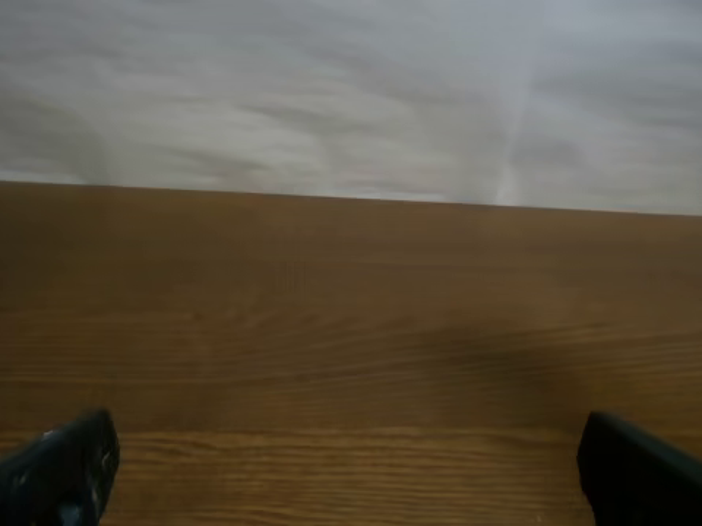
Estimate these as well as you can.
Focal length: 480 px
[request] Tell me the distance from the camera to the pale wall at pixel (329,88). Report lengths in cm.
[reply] Roughly 57.3 cm from the viewpoint.
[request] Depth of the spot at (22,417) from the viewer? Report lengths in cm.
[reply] Somewhere near 29.9 cm.
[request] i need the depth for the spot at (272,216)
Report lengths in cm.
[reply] I'd say 57.6 cm.
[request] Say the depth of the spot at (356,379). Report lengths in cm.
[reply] Roughly 35.6 cm.
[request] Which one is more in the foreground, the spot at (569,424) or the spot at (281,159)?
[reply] The spot at (569,424) is closer.
